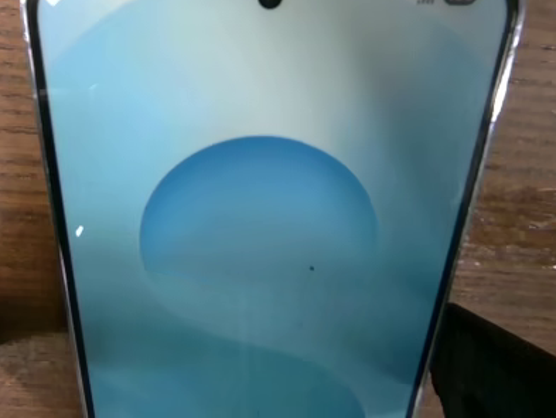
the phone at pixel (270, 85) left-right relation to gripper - right
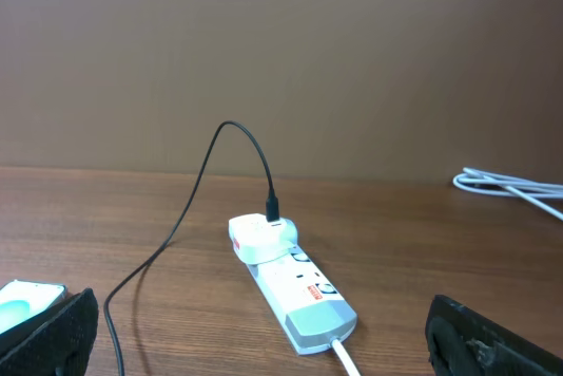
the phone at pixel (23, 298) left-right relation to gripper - left
